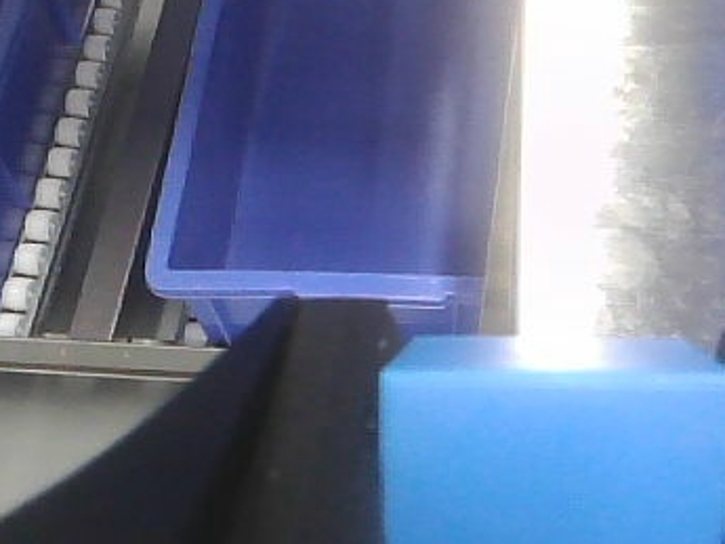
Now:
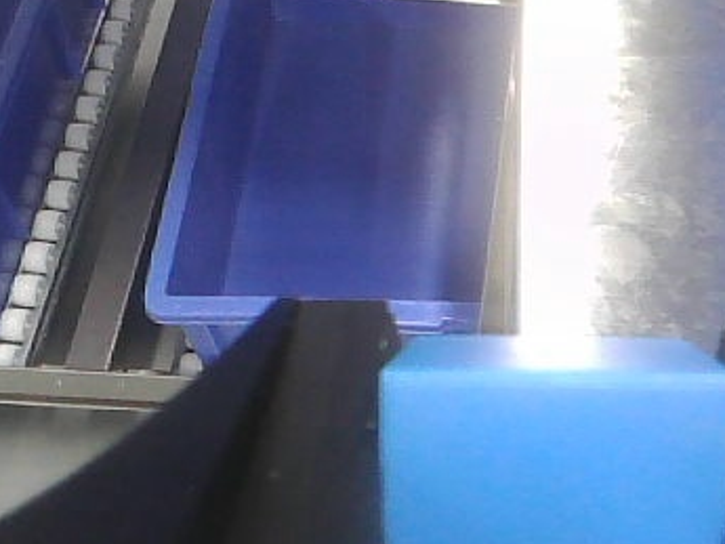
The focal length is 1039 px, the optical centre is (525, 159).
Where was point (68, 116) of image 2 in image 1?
[67, 82]
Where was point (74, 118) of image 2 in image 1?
[74, 84]
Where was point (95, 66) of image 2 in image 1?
[94, 30]
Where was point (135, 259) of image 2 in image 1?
[136, 232]
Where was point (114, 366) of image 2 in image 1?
[118, 336]
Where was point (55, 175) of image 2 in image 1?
[56, 142]
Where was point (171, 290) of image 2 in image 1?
[172, 264]
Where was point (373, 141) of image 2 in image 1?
[376, 109]
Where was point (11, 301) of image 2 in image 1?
[14, 270]
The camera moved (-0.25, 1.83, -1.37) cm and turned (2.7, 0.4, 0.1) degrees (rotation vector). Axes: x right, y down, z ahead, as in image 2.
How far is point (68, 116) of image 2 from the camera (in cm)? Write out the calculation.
Same point in image 1: (67, 82)
Lens distortion: small
Without the rotation = (67, 82) rotated by (-2.7, -0.4, -0.1) degrees = (59, 132)
Shift in y = 132 - 116 = 16 px
Pixels from centre = 132 - 159 = -27 px
Depth = (focal length * move down - pixels from centre * move ahead) / shift = (1039 * 1.83 - (-27) * (-1.37)) / 16 = (1901.37 - 36.99) / 16 = 1864.38 / 16 = 116.5 cm
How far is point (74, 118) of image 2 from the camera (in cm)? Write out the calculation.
Same point in image 1: (74, 84)
Lens distortion: small
Without the rotation = (74, 84) rotated by (-2.7, -0.4, -0.1) degrees = (66, 134)
Shift in y = 134 - 118 = 16 px
Pixels from centre = 134 - 159 = -25 px
Depth = (focal length * move down - pixels from centre * move ahead) / shift = (1039 * 1.83 - (-25) * (-1.37)) / 16 = (1901.37 - 34.25) / 16 = 1867.12 / 16 = 116.7 cm
